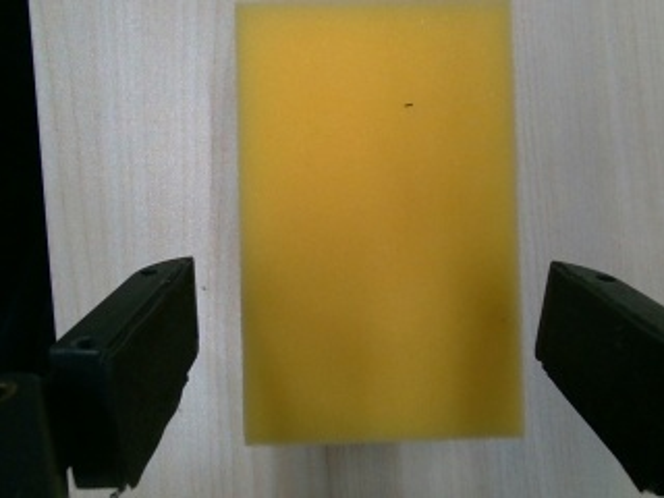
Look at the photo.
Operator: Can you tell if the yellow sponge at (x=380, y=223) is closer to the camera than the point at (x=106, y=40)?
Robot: Yep.
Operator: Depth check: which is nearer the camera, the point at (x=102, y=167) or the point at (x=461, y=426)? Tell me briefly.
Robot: The point at (x=461, y=426) is closest.
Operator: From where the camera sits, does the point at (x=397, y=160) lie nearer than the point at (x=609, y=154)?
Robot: Yep.
